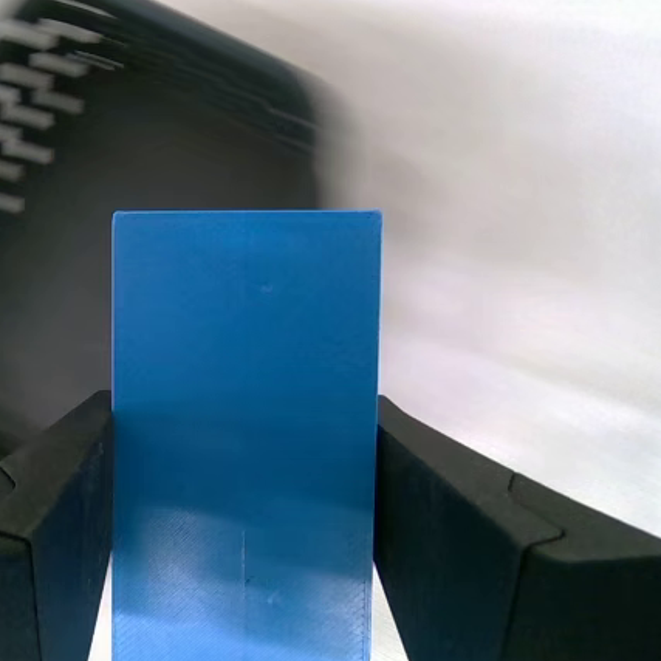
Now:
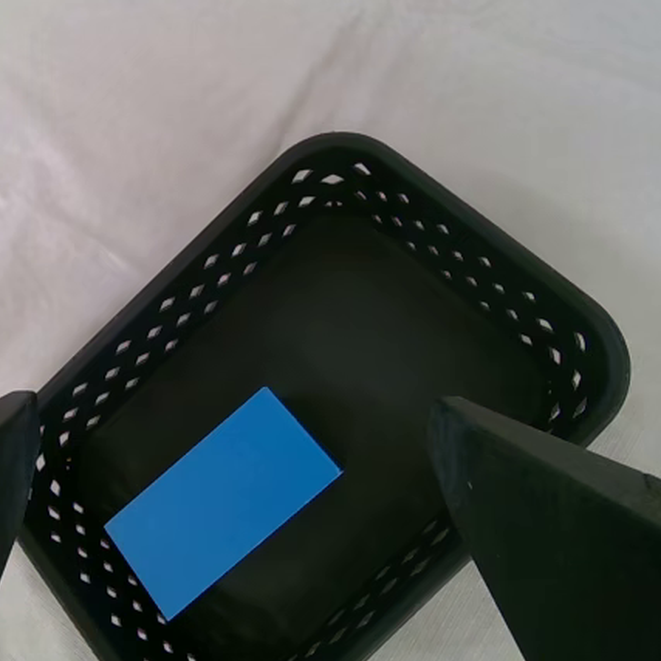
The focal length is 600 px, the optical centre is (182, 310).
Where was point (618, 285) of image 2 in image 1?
[389, 65]
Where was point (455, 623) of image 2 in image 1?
hidden
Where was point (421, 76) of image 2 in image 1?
out of view
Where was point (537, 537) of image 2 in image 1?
on the gripper
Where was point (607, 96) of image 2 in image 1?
out of view
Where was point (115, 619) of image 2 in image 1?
out of view
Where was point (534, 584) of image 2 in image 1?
on the gripper
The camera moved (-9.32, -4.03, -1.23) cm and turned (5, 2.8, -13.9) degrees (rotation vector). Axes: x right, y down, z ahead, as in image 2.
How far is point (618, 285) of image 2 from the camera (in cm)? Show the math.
Match in image 1: (389, 65)
Lens distortion: too large to triangulate
Depth: about 23.5 cm
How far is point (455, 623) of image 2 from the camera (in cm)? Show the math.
Match in image 1: hidden, so can't triangulate
Depth: about 22.6 cm
